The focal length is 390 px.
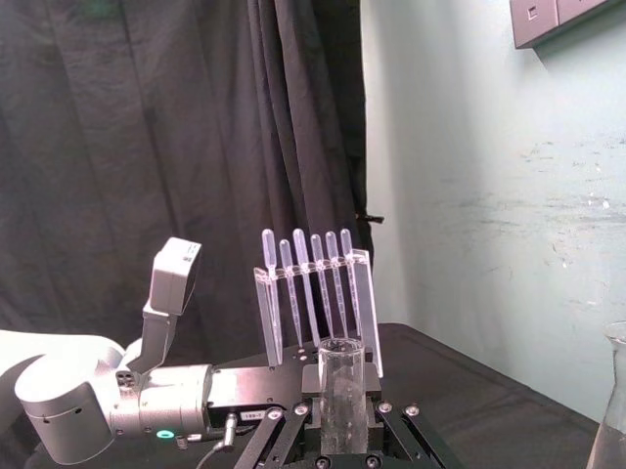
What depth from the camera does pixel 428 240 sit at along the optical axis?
114.2cm

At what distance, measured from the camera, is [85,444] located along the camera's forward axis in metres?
0.303

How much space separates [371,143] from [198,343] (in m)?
0.903

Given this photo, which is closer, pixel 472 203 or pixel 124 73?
pixel 472 203

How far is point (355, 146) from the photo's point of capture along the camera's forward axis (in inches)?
45.87

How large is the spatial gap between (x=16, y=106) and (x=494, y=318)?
4.591 ft

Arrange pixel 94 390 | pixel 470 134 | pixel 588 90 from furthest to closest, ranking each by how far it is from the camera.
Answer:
pixel 470 134 > pixel 588 90 > pixel 94 390

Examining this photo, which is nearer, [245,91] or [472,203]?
[472,203]

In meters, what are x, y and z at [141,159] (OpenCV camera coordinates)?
(-0.524, -0.242, 1.145)

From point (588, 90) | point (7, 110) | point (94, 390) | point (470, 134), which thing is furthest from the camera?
point (7, 110)

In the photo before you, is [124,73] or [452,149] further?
[124,73]

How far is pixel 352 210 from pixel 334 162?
0.132m

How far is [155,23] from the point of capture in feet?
3.641

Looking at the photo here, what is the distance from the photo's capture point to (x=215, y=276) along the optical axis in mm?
1230

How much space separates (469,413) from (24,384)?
0.453 metres

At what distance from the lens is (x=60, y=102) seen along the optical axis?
1086 millimetres

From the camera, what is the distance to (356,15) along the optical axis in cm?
114.1

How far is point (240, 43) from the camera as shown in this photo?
3.720ft

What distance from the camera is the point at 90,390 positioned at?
0.307 metres

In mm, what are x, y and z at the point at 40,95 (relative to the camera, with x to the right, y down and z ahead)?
(-778, -411, 1074)

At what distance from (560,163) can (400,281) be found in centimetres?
73.3

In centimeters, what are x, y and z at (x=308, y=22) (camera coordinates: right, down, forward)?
(-2.0, -53.6, 93.9)

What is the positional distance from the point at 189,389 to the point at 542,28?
75.8 cm
